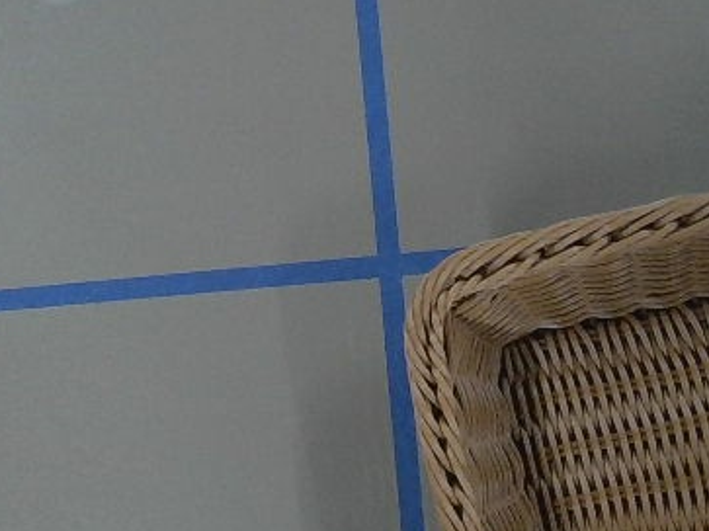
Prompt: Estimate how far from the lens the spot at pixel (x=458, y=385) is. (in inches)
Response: 13.5 in

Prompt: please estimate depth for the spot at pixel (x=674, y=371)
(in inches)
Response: 14.7 in

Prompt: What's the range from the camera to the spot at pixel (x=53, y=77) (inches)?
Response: 16.7 in

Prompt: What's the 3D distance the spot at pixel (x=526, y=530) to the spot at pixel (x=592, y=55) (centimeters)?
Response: 20.5 cm

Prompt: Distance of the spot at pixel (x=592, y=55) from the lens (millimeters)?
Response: 408 mm

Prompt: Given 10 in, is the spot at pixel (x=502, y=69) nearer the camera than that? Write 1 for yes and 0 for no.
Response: 0

